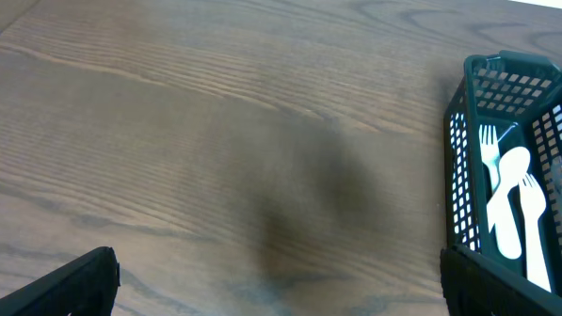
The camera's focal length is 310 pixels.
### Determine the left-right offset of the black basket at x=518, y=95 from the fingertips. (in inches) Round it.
right 11

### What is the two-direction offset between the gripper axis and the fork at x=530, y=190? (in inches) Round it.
right 10; down 4

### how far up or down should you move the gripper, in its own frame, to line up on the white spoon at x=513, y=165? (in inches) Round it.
down 4

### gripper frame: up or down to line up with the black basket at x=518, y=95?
down

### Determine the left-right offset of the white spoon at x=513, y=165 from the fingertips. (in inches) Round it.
right 10

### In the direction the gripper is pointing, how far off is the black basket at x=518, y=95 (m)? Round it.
0.29

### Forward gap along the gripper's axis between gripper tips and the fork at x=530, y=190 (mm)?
214

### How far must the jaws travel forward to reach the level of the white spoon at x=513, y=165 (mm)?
238

